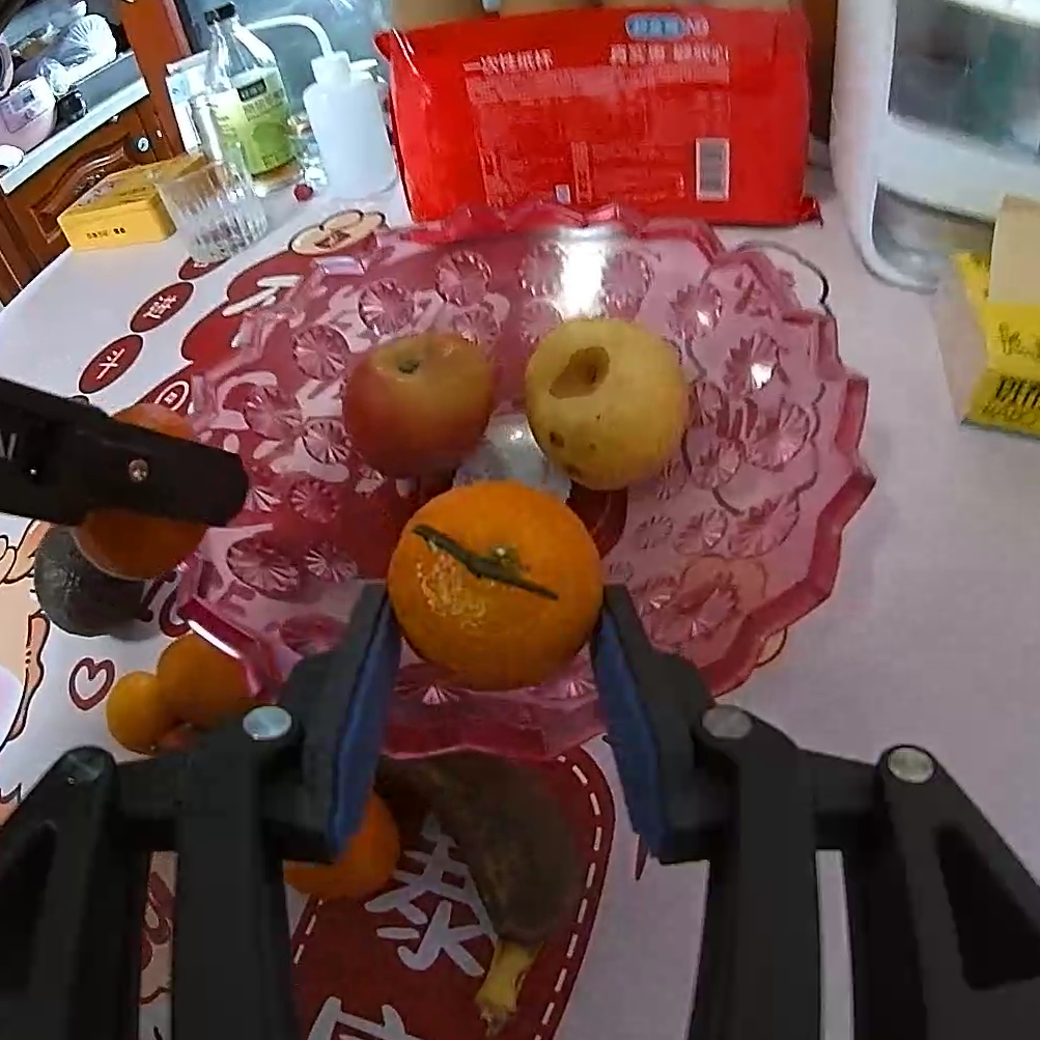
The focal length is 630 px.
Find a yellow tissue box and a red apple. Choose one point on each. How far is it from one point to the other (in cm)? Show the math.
Yellow tissue box: pixel (119, 212), depth ≈ 53.8 cm
Red apple: pixel (419, 399), depth ≈ 25.5 cm
Offset in the image plane ≈ 41.4 cm
Depth offset = 53.8 - 25.5 = 28.3 cm
Total distance = sqrt(offset in the image plane^2 + depth offset^2) = sqrt(41.4^2 + 28.3^2) = 50.1 cm
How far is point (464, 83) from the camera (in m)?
0.353
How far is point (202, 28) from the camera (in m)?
0.554
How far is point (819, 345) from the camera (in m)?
0.225
